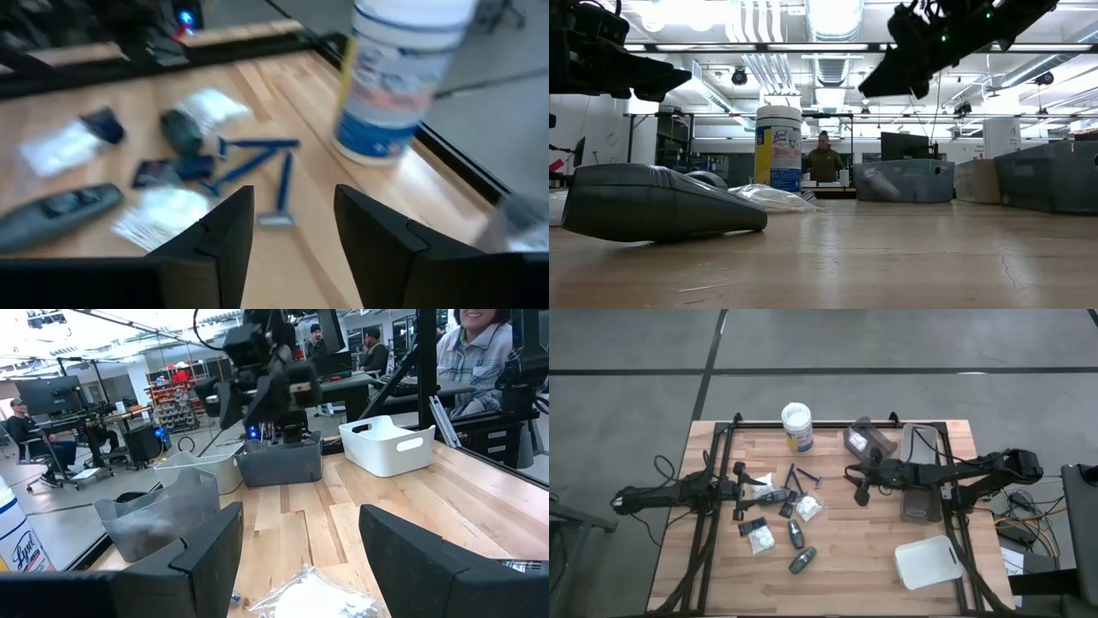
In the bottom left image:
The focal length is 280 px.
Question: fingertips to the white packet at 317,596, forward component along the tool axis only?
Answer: 0.109 m forward.

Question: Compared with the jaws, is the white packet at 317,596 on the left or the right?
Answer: Right.

